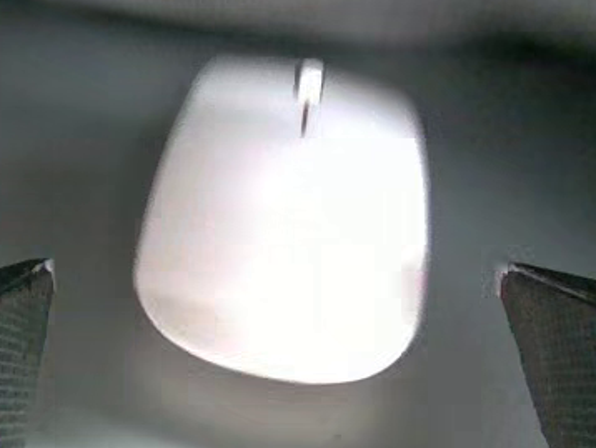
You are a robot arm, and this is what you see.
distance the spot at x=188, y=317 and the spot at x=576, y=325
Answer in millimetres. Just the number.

59

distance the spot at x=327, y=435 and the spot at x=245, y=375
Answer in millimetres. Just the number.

17

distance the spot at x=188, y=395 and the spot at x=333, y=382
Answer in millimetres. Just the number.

25

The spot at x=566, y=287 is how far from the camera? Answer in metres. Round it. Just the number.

0.09

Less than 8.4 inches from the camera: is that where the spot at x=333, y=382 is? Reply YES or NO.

YES

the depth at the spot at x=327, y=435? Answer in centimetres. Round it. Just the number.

11

